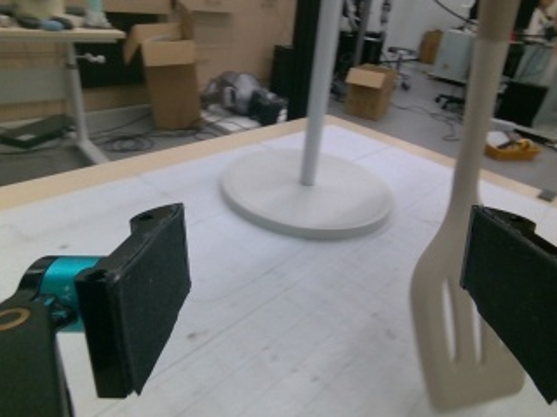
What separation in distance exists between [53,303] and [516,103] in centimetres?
385.1

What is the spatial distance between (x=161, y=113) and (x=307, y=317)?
2332 mm

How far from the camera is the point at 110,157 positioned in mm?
2014

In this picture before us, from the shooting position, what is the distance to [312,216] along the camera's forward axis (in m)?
0.400

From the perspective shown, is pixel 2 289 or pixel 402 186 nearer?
pixel 2 289

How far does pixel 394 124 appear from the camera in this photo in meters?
3.175

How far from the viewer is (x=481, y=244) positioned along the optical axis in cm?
9.3

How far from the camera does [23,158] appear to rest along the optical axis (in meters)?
1.885

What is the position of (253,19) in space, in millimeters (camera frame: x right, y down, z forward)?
(-210, -1587, 3171)

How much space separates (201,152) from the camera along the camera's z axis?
0.547m

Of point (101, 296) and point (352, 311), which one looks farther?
point (352, 311)

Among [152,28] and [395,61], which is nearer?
[152,28]

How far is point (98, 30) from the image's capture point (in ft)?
4.784

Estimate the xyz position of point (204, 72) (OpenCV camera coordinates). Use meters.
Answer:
(-0.590, -1.095, 3.040)

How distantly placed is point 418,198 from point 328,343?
283 mm

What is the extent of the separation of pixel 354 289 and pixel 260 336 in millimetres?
97

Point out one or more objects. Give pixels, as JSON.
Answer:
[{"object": "blade", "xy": [451, 287]}]

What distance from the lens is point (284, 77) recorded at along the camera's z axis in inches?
131.95
